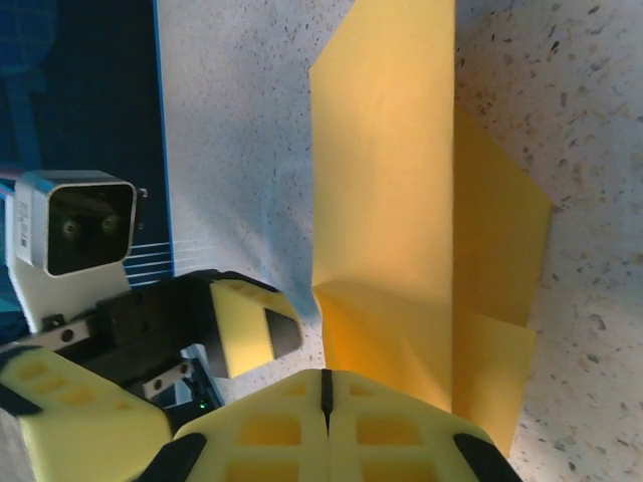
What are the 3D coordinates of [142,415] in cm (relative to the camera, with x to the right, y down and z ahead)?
(-5.6, 5.3, 12.1)

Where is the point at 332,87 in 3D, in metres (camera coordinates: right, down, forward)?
(0.004, -0.066, 0.166)

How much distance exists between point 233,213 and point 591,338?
296 mm

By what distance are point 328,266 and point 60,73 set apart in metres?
0.598

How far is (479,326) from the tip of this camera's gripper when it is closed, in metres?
0.064

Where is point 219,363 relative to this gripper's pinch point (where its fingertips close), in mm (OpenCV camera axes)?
(-63, 35, 139)

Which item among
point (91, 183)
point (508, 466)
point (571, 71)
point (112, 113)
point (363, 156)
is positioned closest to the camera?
point (508, 466)

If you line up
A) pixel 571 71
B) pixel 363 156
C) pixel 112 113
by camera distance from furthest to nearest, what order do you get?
pixel 112 113 → pixel 363 156 → pixel 571 71

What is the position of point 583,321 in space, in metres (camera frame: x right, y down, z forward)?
(0.071, 0.021, 0.107)

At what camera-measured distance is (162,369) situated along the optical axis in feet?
0.729

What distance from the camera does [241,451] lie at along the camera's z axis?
0.189 feet

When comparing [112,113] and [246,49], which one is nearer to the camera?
[246,49]

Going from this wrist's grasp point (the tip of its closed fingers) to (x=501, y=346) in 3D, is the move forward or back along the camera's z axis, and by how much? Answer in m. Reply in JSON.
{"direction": "forward", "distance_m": 0.033}

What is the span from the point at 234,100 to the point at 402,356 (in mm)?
256

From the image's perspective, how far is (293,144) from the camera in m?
0.238

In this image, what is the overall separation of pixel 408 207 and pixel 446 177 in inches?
0.73

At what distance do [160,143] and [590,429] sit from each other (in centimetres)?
66.2

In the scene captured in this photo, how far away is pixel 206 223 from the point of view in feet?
1.454

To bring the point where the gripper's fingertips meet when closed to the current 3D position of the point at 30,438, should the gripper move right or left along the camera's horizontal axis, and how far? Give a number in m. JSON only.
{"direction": "left", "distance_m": 0.085}

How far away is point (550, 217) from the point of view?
0.111 metres

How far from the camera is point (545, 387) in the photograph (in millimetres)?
119

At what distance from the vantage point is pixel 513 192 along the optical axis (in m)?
0.119

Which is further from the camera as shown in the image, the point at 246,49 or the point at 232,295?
the point at 246,49

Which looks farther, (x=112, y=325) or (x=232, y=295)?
(x=232, y=295)

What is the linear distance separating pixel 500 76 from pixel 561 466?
0.119 meters

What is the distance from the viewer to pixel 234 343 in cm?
22.3

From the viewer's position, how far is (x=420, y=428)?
0.064 meters
